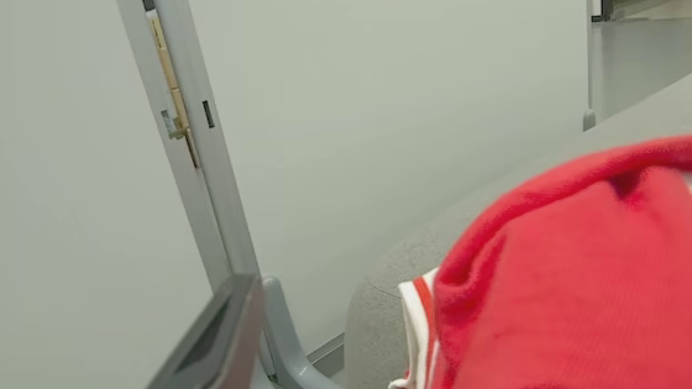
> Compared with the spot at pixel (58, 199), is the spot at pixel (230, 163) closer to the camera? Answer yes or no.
No
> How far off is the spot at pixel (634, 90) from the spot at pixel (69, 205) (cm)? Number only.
251.4
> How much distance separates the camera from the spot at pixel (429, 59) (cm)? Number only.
104.3
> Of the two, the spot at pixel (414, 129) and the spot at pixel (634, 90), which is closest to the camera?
spot at pixel (414, 129)
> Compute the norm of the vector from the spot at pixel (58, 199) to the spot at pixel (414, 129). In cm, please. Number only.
57.4
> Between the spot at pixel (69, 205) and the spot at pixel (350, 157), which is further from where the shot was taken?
spot at pixel (350, 157)
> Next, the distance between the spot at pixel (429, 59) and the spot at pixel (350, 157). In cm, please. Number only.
23.2
